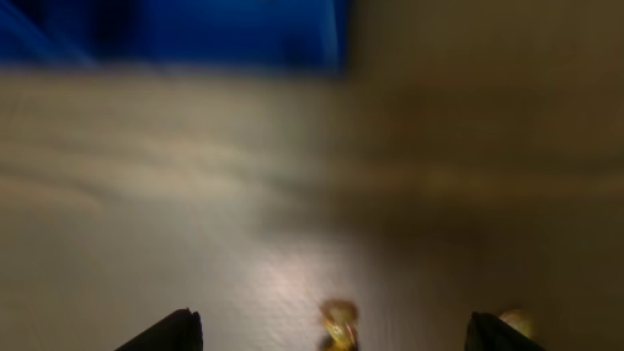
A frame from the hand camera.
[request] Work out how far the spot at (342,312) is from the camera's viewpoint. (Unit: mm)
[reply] About 190 millimetres.
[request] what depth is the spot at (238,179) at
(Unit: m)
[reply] About 0.189 metres.
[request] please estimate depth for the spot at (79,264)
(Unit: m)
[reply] About 0.195 metres.
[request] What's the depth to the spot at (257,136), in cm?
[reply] About 18.7 centimetres.
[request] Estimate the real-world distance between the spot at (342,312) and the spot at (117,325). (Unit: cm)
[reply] About 10.8 centimetres.
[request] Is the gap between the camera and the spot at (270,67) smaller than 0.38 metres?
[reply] Yes.
